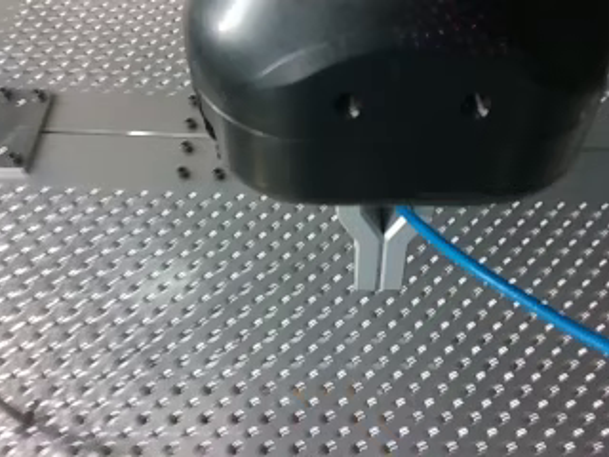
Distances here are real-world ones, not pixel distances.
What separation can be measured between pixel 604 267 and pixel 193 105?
1.289 feet

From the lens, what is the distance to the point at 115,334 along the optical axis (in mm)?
420

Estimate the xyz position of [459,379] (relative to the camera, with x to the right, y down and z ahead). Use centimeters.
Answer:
(11.0, 10.7, 40.3)

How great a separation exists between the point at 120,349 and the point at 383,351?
0.610ft

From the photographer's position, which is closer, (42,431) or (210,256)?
(42,431)

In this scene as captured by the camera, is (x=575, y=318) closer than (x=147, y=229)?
Yes

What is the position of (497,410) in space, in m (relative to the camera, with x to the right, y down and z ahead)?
(0.134, 0.126, 0.391)

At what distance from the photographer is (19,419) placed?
381 millimetres

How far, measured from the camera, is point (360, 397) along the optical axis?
39.4cm

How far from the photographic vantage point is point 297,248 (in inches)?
18.50

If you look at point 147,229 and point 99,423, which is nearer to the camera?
point 99,423

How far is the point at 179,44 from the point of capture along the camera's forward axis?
61.3 cm

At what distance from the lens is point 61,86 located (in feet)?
1.874

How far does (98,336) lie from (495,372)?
0.286 meters

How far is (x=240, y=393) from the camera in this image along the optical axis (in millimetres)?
395

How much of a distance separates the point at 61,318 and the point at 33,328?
19 millimetres

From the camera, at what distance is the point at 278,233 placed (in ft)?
1.559
